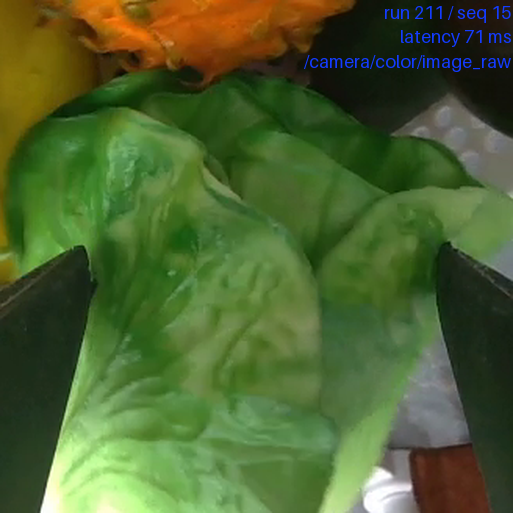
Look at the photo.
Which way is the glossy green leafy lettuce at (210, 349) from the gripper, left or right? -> left
